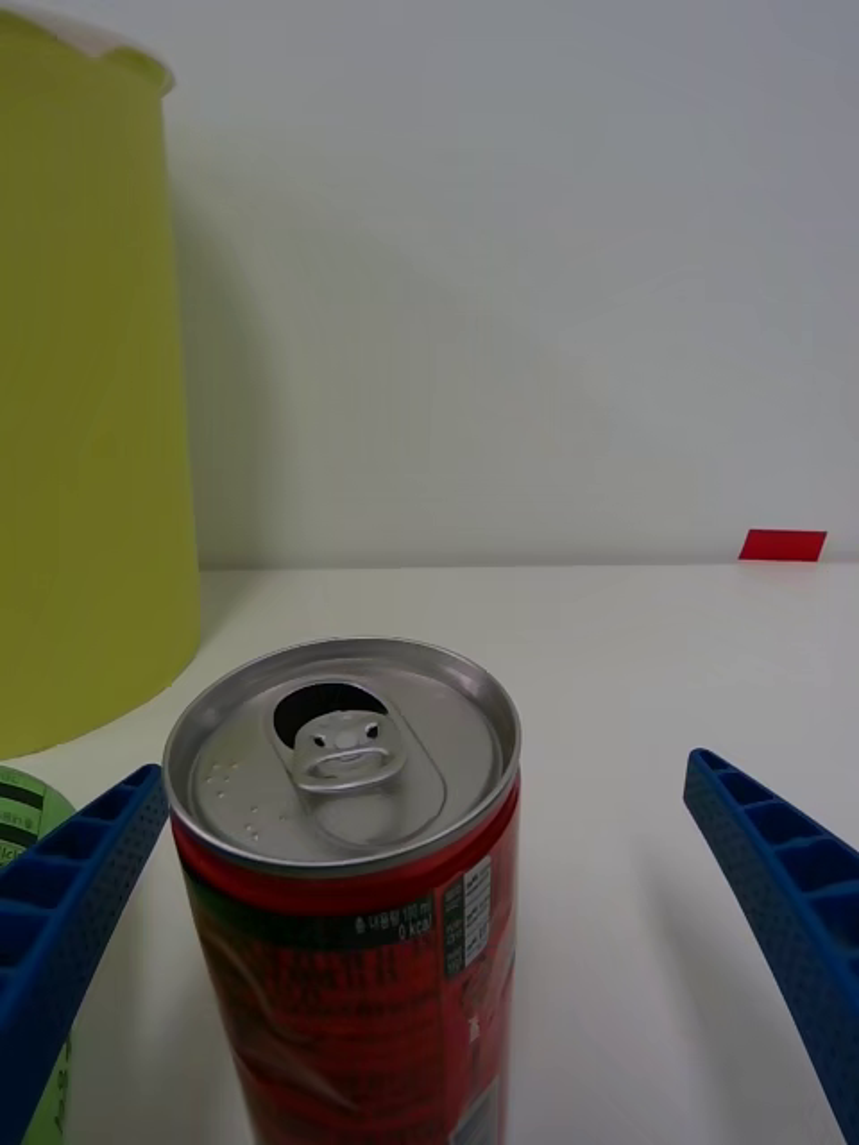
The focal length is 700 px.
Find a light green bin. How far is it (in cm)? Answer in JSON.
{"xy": [81, 396], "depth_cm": 23.0}
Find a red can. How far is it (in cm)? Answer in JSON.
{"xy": [358, 895], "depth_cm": 8.5}
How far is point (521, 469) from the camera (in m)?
0.382
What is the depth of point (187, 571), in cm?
30.7
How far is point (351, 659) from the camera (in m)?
0.127
